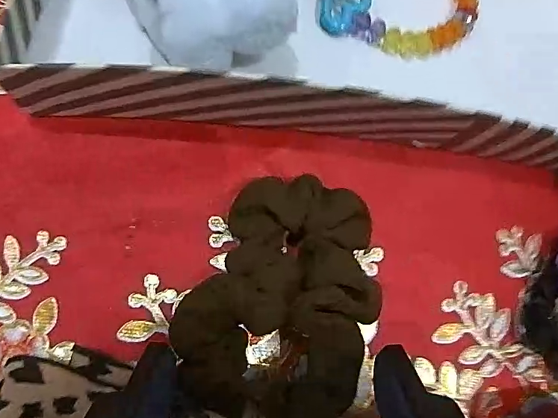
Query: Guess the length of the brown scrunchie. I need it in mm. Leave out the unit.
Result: 67
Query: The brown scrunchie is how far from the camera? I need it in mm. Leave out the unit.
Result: 128
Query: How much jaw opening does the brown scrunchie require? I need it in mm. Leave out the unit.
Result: 44
